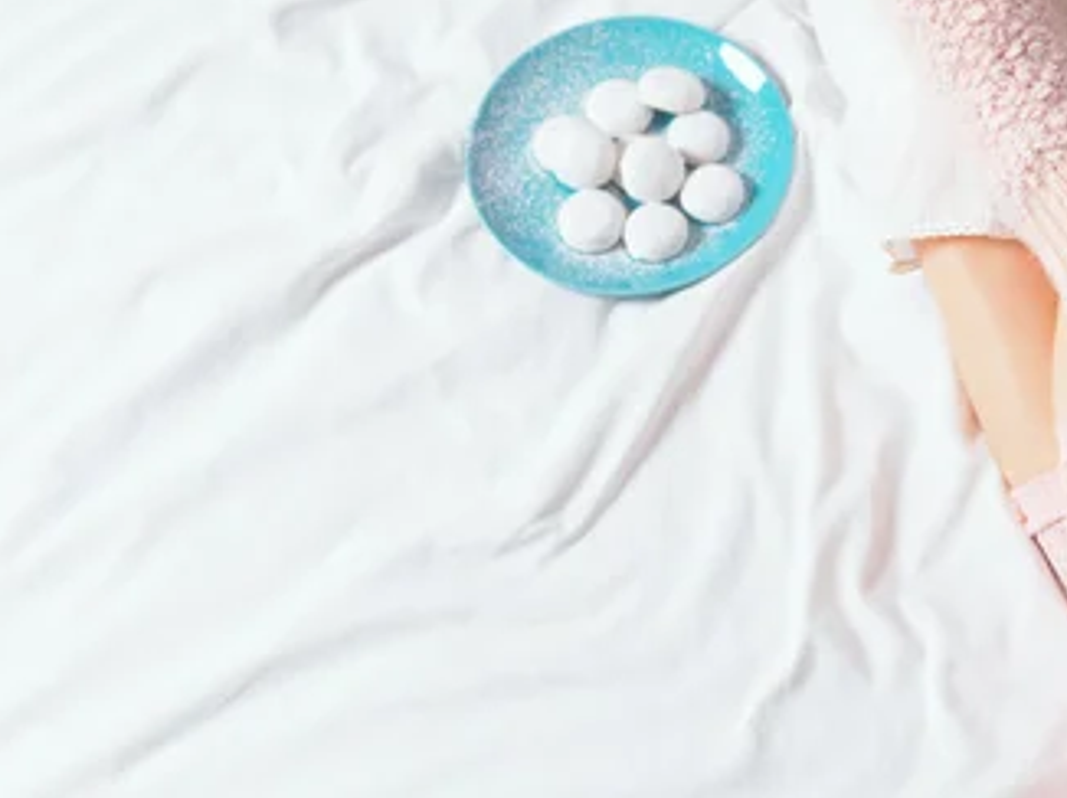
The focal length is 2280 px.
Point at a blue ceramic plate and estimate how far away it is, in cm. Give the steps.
Position in the image: (564, 93)
Edge pixels: (469, 178), (790, 122)
Span in pixels = sqrt((790 - 469)^2 + (178 - 122)^2) = 326 px
Actual span ≈ 20.4 cm
Distance = focal length * actual span / span in pixels = 2280 * 20.4 / 326 = 142.7 cm
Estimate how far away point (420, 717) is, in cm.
123.4
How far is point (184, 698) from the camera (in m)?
1.234
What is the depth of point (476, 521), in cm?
129.5
